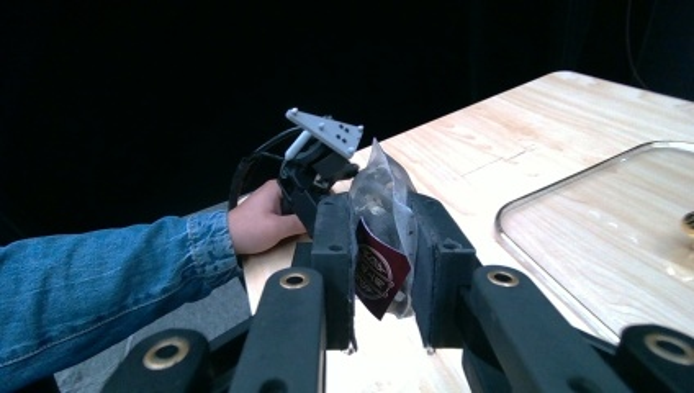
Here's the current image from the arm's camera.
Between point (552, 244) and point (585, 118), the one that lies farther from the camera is point (585, 118).
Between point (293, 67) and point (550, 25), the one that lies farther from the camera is point (550, 25).
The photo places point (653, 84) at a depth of 128 cm.
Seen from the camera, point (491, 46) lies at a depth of 132 cm.
